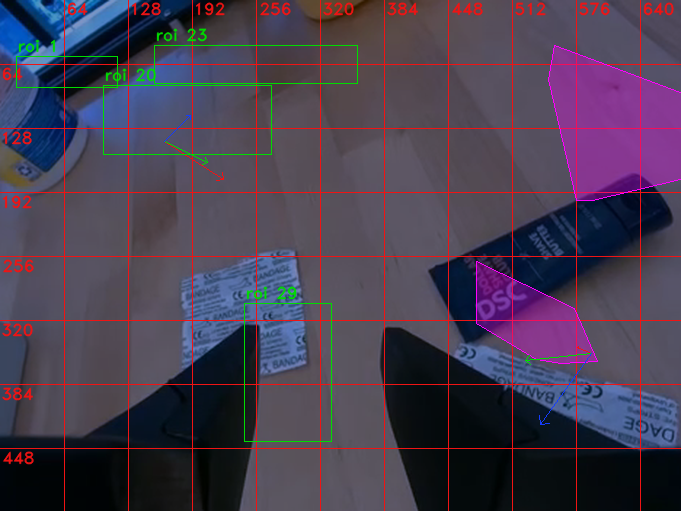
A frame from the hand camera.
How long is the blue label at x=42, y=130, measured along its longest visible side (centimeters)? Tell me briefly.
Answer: I'd put the blue label at x=42, y=130 at 7.1 cm.
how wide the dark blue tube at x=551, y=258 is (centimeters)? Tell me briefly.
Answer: About 3.2 cm.
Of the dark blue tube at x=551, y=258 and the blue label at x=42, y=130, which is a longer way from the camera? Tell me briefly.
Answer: That's the blue label.
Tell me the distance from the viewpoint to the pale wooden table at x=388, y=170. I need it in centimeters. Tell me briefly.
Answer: It's 30.9 cm away.
